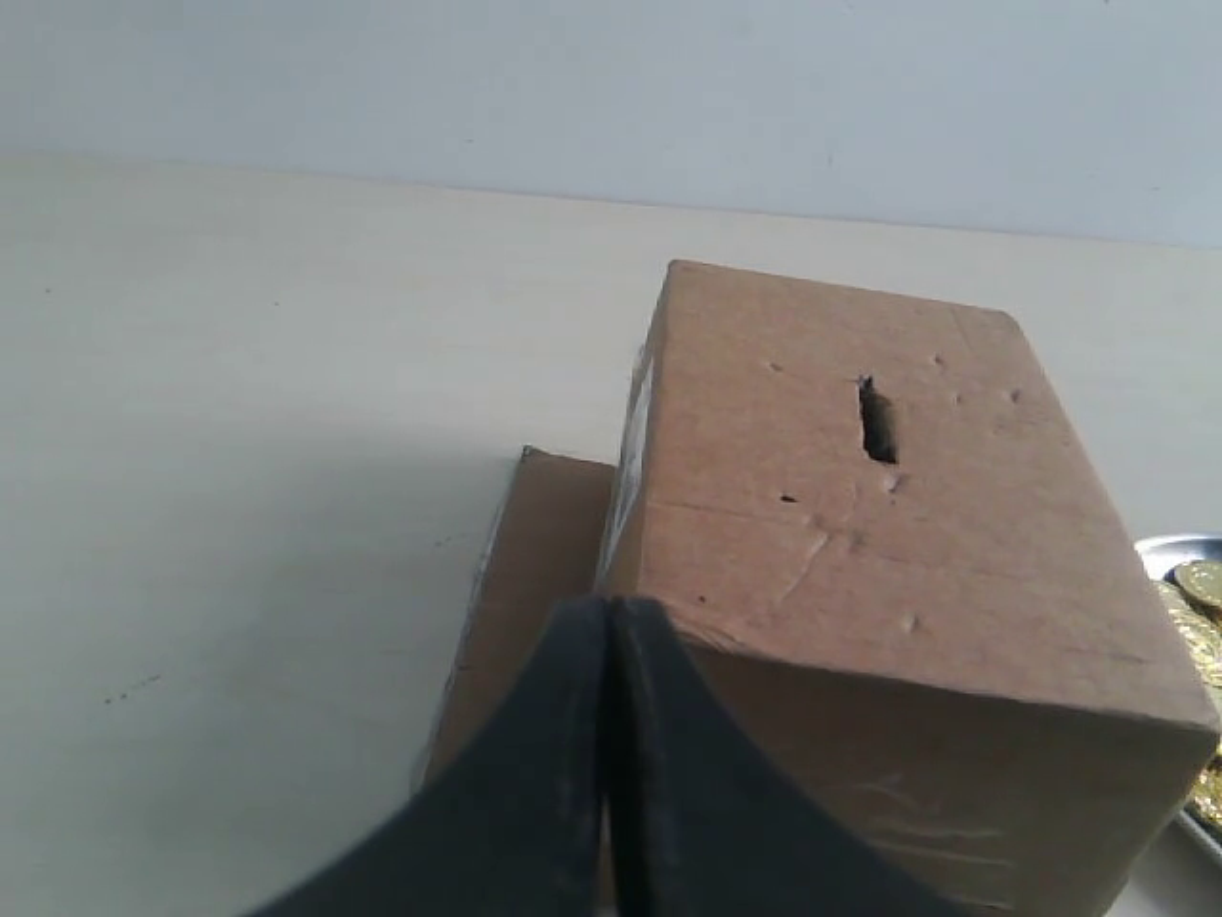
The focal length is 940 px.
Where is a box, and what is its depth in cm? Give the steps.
Position in the image: (863, 511)
Edge pixels: (659, 307), (1170, 814)
Size in the image = √((1170 − 659)² + (814 − 307)²) = 720 px
True size ≈ 20.6 cm
Depth = focal length × true size ÷ size in the image = 940 × 20.6 ÷ 720 = 26.9 cm
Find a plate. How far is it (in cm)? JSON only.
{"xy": [1159, 553], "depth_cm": 40.7}
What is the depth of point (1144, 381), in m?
0.56
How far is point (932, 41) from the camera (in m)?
0.63
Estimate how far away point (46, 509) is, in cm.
37.3
